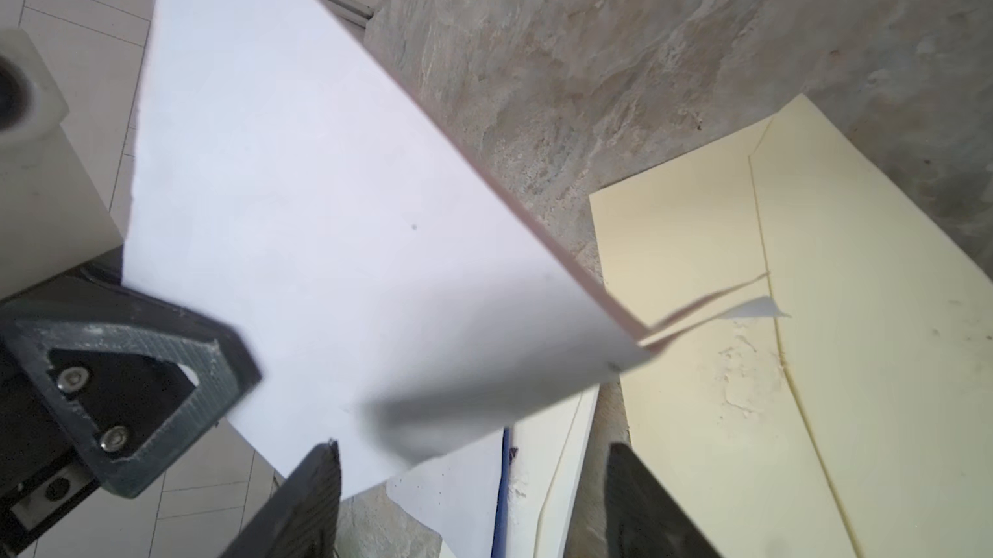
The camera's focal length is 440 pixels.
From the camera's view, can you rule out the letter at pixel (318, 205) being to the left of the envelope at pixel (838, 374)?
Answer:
No
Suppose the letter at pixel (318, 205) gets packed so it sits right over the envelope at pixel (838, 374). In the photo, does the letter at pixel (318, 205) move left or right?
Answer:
Right
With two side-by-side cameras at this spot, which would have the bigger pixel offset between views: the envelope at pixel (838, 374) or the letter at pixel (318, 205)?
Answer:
The letter
